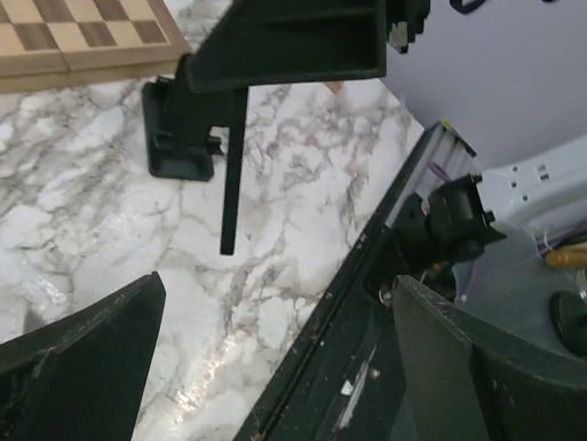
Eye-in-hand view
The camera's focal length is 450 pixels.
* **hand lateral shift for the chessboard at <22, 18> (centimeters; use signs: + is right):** -25
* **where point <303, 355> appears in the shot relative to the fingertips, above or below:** below
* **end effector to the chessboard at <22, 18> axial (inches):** 13
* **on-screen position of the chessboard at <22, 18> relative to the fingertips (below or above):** above
